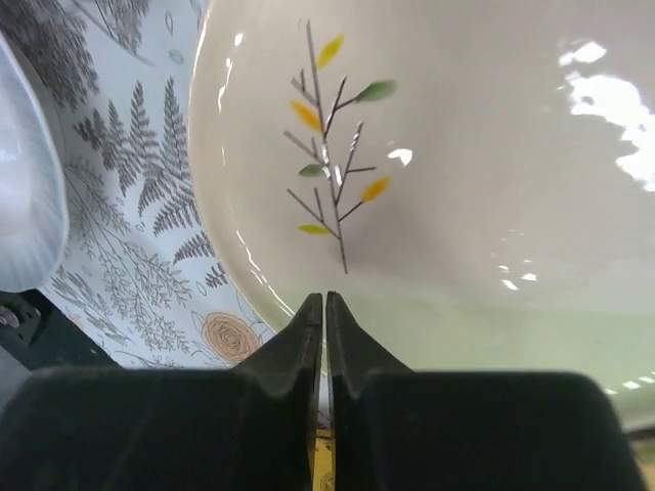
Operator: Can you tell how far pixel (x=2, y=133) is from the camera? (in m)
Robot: 0.203
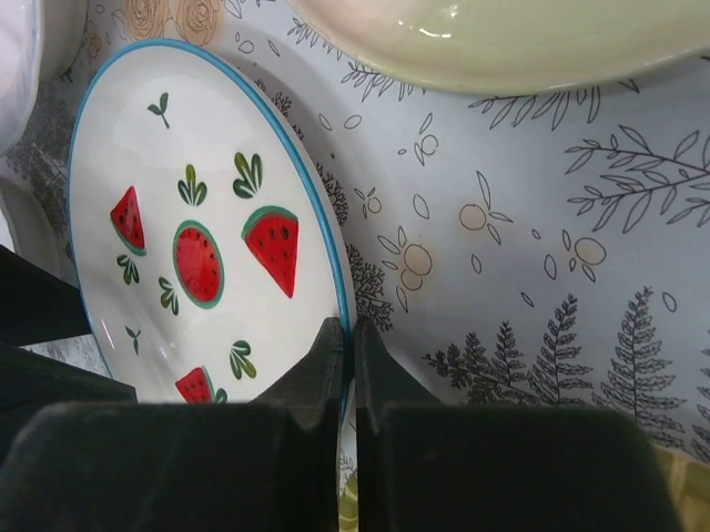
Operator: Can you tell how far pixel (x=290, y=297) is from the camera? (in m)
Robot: 0.174
